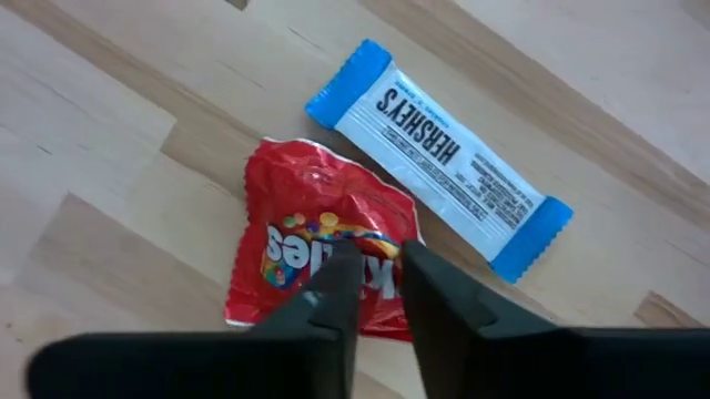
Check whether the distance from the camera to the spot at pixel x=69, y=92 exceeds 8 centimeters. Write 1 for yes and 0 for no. 1
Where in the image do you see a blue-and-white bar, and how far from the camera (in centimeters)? x=438, y=156, 12 centimeters
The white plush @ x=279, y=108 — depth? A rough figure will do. This image doesn't seem to have a white plush in it.
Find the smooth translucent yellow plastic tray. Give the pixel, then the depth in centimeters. I'd need a view that shows the smooth translucent yellow plastic tray, and this one doesn't.
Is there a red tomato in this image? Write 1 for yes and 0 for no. 0
